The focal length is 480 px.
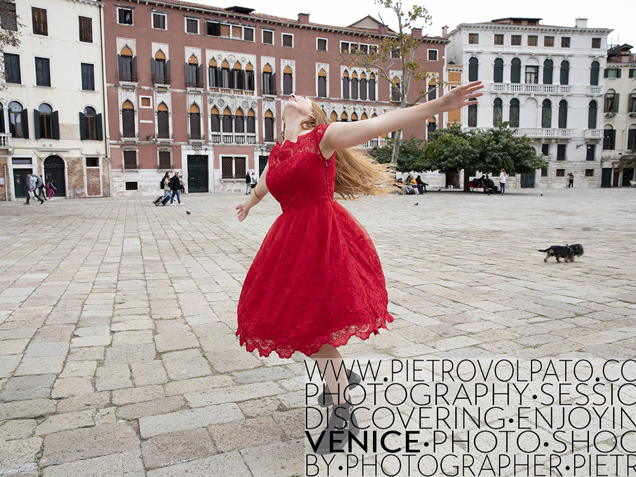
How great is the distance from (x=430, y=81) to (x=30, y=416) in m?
42.2

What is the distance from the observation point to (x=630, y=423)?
2.33 m

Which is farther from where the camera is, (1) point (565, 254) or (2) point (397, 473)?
(1) point (565, 254)

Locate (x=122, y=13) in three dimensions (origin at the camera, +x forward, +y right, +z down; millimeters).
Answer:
(31833, -13005, -14958)

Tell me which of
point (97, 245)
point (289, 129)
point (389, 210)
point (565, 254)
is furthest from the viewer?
point (389, 210)

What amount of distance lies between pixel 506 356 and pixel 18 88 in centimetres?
3286

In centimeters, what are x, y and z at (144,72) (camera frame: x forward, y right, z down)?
(3290, -1191, -1139)

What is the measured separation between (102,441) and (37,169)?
31776 mm

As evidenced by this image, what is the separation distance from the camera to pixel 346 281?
2094 millimetres

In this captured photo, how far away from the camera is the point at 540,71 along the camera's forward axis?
142ft

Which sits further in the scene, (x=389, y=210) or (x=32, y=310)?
(x=389, y=210)

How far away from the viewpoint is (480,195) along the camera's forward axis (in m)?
26.2

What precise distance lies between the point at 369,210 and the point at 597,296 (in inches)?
471

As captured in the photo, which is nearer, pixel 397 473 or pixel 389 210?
pixel 397 473

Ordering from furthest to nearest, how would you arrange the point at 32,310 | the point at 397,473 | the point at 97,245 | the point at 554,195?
1. the point at 554,195
2. the point at 97,245
3. the point at 32,310
4. the point at 397,473

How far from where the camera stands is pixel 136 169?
32.9 meters

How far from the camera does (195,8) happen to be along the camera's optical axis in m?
33.7

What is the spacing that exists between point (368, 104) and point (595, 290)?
3778cm

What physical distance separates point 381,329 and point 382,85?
4050 centimetres

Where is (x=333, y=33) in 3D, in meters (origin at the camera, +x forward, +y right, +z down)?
(38.77, 1.22, -16.42)

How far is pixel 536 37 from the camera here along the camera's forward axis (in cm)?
4264

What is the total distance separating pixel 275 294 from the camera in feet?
7.01

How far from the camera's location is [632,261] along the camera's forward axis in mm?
6534
